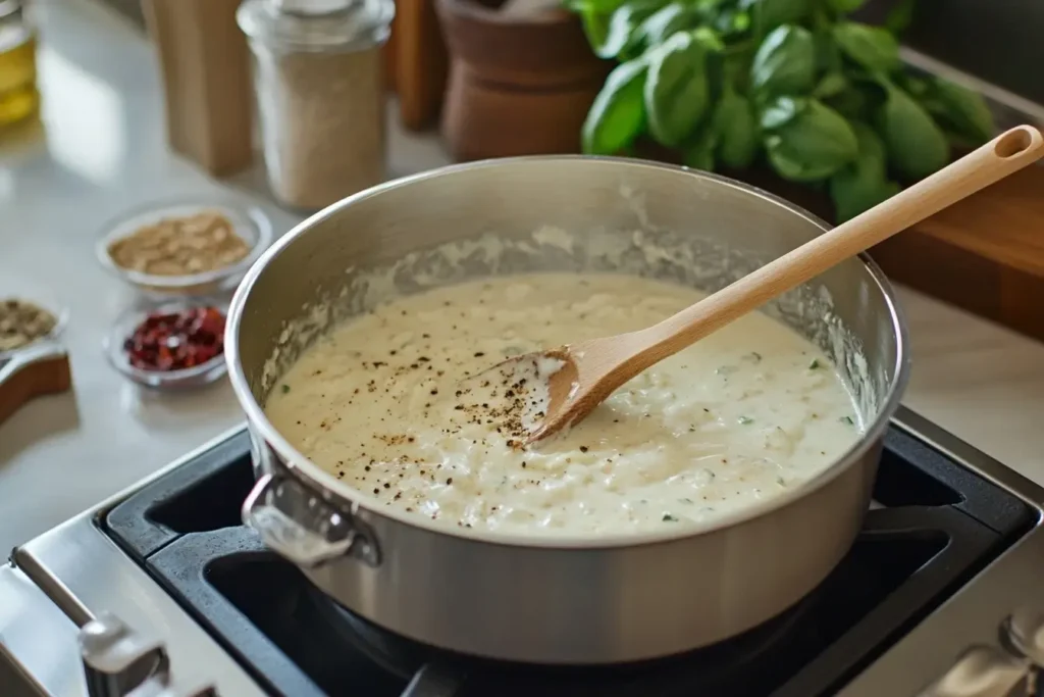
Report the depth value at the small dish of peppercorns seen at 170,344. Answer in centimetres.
Estimated at 101.8 centimetres.
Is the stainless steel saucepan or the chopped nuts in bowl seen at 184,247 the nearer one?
It's the stainless steel saucepan.
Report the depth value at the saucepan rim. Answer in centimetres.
It's about 73.0 centimetres away.
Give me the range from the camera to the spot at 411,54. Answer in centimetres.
About 120.9 centimetres from the camera.
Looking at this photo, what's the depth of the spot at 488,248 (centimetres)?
I'd say 102.0 centimetres.
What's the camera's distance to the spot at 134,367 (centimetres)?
100.9 centimetres.
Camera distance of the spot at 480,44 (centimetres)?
That's 109.4 centimetres.
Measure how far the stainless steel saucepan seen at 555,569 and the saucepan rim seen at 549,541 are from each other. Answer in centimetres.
Roughly 1.4 centimetres in a straight line.
